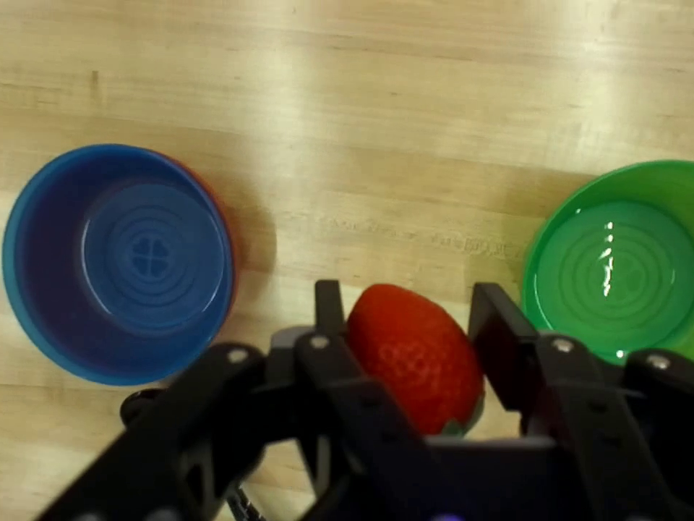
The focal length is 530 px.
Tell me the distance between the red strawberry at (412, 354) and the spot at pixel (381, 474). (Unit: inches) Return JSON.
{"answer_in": 3}
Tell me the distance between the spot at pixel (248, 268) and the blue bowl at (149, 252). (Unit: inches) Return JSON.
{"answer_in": 2}
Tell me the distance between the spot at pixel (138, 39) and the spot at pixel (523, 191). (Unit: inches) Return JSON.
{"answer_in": 9}
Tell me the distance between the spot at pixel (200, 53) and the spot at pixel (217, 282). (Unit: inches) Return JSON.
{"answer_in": 5}
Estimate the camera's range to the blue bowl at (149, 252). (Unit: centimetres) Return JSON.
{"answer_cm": 30}
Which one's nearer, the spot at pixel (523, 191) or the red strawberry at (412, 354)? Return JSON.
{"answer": "red strawberry at (412, 354)"}
